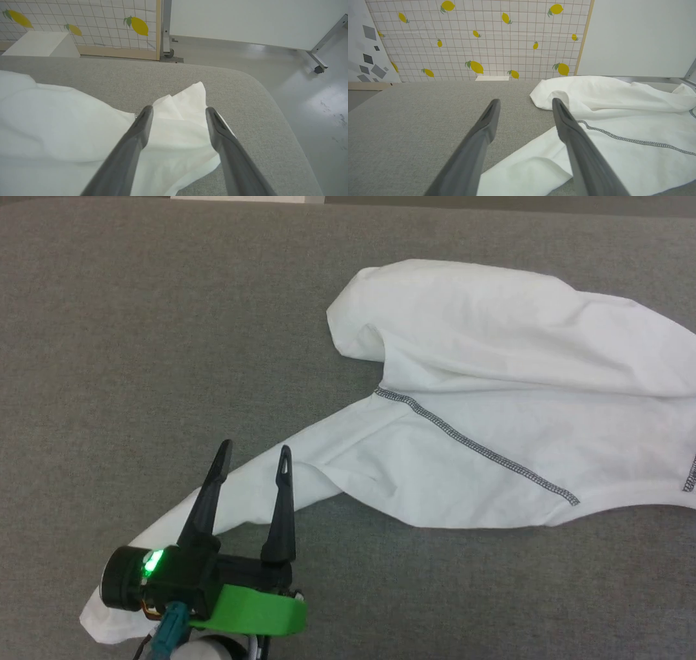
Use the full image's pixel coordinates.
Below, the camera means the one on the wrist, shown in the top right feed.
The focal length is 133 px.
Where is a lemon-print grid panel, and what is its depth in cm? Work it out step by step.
Position in the image: (484, 40)
Edges: (381, 41), (582, 41)
Size in pixels = 582 - 381 = 201 px
True size ≈ 125.7 cm
Depth = focal length · true size / size in pixels = 133 · 125.7 / 201 = 83.2 cm
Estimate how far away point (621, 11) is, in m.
0.88
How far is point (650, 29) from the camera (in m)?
0.94
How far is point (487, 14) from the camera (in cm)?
74.1
